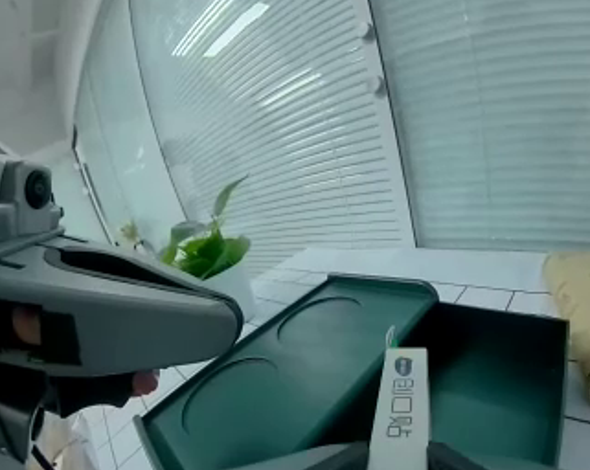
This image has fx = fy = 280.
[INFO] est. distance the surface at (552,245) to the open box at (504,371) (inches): 13.6
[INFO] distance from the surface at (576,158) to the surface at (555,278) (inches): 9.6
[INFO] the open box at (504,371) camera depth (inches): 6.6
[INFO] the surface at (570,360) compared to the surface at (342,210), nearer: surface at (570,360)
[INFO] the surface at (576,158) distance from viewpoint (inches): 11.7
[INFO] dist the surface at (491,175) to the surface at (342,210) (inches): 14.0
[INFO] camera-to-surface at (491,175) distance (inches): 16.3
